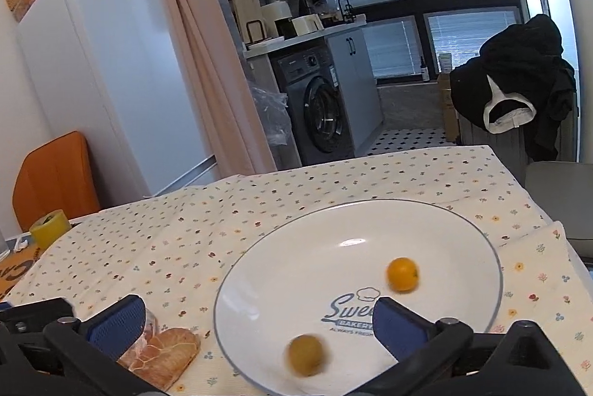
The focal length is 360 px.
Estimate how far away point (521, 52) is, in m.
0.753
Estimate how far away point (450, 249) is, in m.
0.244
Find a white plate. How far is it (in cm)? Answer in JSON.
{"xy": [322, 265], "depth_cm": 30.3}
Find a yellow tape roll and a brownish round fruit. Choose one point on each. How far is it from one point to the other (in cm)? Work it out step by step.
Yellow tape roll: pixel (52, 224), depth ~ 57.9 cm
Brownish round fruit: pixel (306, 353), depth ~ 21.3 cm
Difference in the image plane ~ 41.8 cm
Depth difference = 57.9 - 21.3 = 36.6 cm
Straight-line distance = sqrt(difference in the image plane**2 + depth difference**2) = sqrt(41.8**2 + 36.6**2) = 55.6 cm
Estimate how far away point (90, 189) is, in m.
1.082
